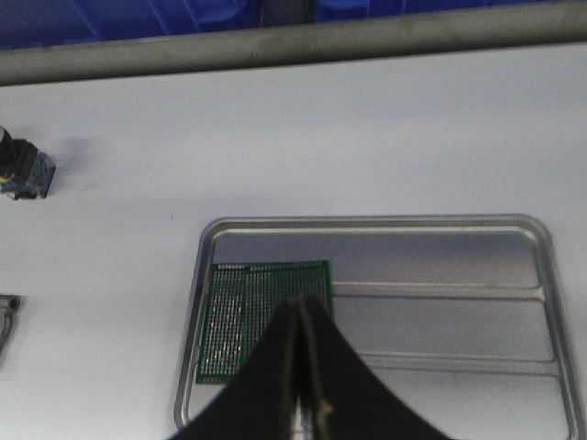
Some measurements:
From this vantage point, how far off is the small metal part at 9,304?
310 millimetres
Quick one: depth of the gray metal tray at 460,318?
273 millimetres
